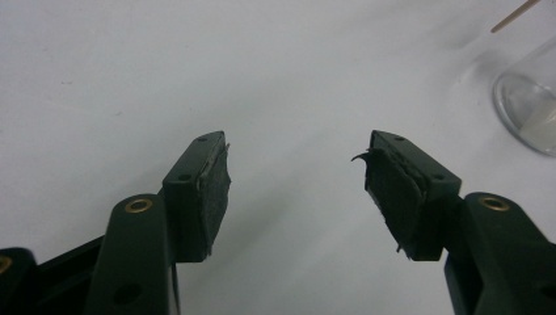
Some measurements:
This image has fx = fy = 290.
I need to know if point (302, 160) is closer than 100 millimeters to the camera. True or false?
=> False
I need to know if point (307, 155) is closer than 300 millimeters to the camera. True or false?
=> True
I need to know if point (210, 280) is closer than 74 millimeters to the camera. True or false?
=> False
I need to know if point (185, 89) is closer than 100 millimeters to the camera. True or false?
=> False
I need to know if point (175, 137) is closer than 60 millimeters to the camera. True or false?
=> False
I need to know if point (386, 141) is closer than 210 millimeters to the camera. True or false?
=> True
